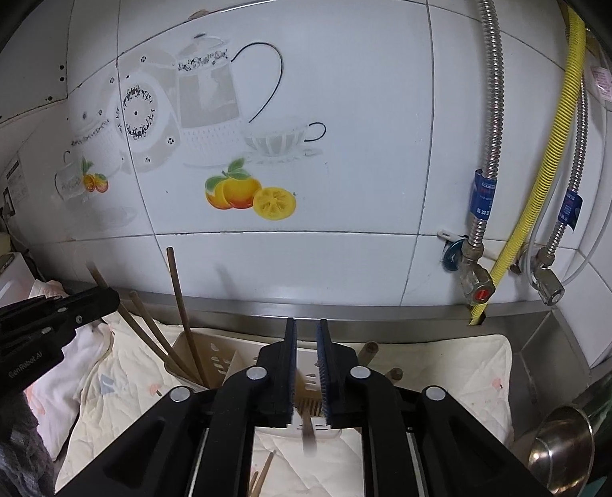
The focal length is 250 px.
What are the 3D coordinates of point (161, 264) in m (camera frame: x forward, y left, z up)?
(0.321, 0.215, -0.021)

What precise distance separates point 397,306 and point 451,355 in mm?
126

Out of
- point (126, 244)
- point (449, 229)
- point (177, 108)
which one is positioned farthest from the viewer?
point (126, 244)

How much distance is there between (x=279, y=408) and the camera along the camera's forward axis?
0.059 meters

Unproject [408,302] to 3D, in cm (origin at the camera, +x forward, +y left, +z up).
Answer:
(30.7, -13.8, -7.1)

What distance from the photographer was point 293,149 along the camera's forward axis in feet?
0.718

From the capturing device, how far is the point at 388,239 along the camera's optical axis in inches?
10.27

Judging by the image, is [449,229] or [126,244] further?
[126,244]

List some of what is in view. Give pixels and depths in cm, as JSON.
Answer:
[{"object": "quilted cloth", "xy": [444, 376], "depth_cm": 30.0}, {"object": "blurred brown stick", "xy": [307, 432], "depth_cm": 24.1}, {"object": "cream plastic utensil holder", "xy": [240, 358], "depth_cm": 25.6}]

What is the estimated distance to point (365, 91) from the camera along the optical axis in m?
0.181

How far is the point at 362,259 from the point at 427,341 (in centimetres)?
17.0

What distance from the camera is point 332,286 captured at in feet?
1.005

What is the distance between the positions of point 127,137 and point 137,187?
6.8 cm

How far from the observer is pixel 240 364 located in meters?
0.255

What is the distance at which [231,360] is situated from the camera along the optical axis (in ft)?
0.864

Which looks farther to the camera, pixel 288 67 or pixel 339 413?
pixel 288 67

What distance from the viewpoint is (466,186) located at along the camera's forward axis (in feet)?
0.698

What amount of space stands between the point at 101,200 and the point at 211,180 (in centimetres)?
20.1
